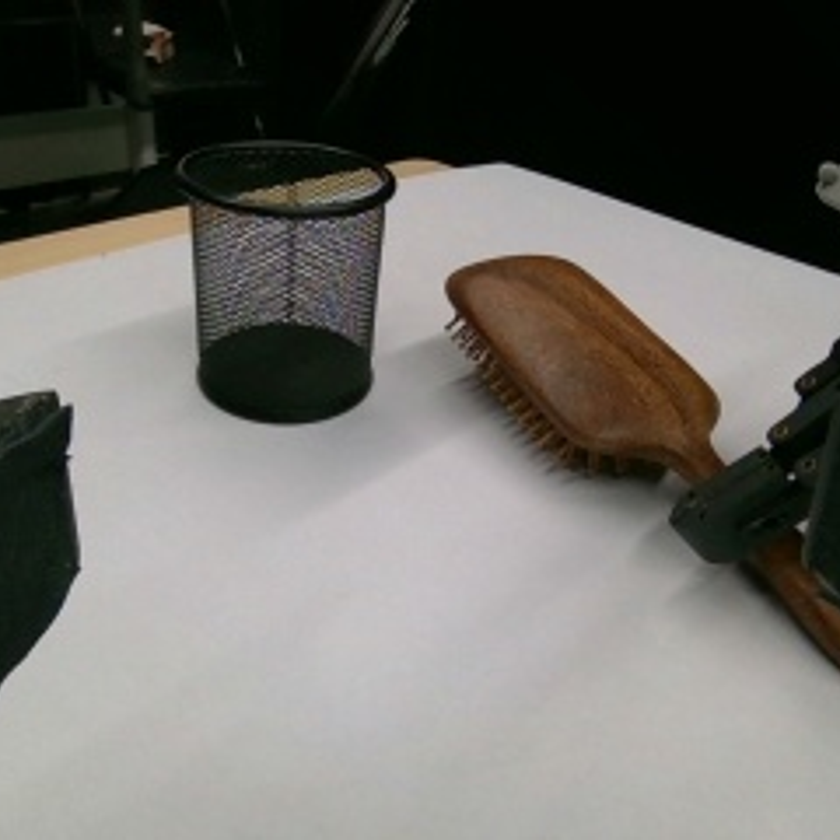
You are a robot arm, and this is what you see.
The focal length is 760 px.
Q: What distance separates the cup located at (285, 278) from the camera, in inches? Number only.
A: 11.7
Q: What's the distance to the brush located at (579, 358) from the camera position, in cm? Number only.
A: 32.0
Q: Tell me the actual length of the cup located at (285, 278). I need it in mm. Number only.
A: 127
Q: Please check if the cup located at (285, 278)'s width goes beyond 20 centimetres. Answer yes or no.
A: no
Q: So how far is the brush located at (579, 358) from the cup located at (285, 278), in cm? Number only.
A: 12.6
